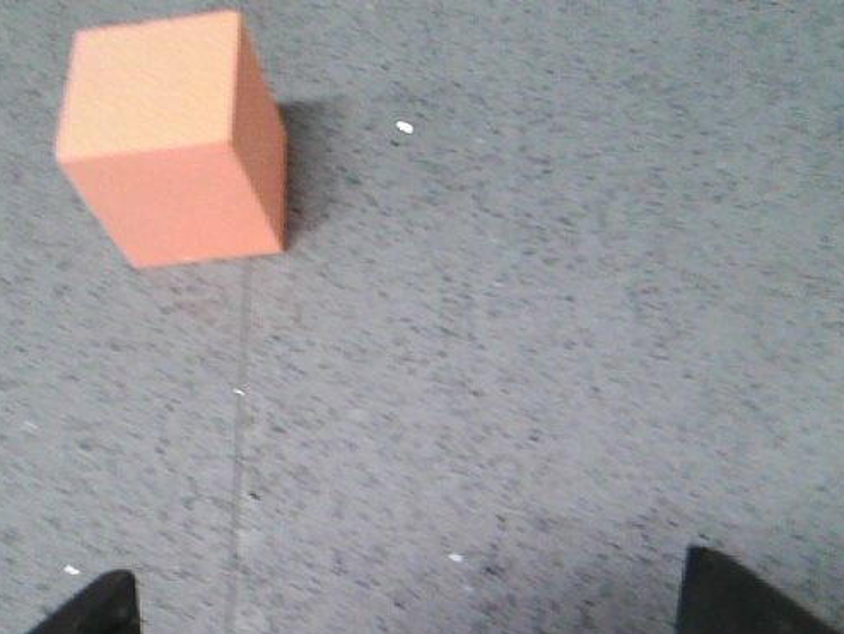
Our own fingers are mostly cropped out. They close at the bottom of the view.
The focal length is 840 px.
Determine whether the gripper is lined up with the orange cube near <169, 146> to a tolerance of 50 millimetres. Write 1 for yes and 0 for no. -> 0
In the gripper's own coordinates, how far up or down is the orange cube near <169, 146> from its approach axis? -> up: 49 millimetres
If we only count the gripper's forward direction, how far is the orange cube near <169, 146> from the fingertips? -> 187 millimetres
